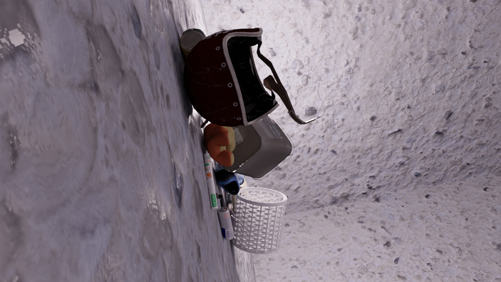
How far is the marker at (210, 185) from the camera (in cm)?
91.4
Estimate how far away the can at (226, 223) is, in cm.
103.5
